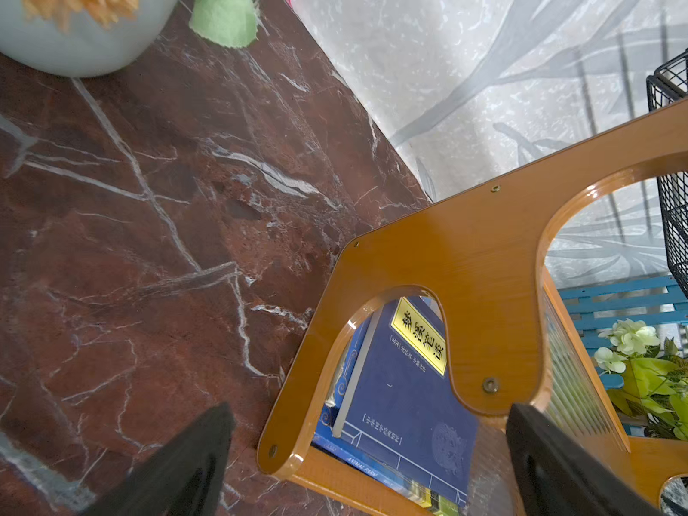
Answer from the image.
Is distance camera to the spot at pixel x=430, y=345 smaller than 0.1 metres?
No.
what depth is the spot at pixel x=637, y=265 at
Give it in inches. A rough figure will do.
It's about 20 inches away.
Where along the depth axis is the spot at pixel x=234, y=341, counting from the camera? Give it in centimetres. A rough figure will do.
About 21 centimetres.
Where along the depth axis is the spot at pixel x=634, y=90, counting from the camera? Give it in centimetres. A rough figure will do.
Close to 31 centimetres.
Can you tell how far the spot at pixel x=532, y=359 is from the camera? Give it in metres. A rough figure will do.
Approximately 0.11 metres.
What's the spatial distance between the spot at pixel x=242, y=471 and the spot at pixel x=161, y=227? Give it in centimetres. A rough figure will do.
Roughly 15 centimetres.
